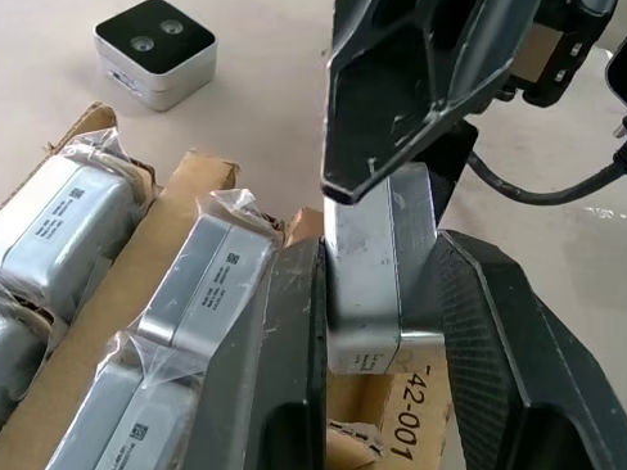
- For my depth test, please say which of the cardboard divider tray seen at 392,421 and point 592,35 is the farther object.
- the cardboard divider tray seen at 392,421
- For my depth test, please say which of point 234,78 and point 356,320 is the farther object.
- point 234,78
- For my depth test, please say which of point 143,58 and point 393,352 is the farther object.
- point 143,58
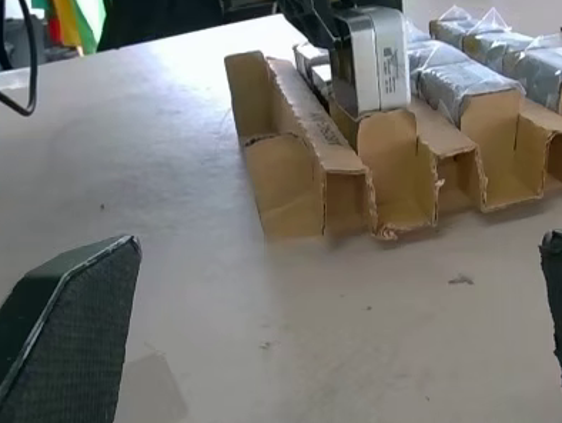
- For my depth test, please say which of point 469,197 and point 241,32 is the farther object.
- point 241,32
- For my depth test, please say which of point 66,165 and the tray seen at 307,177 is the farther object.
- point 66,165
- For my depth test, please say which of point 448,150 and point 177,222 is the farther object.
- point 177,222
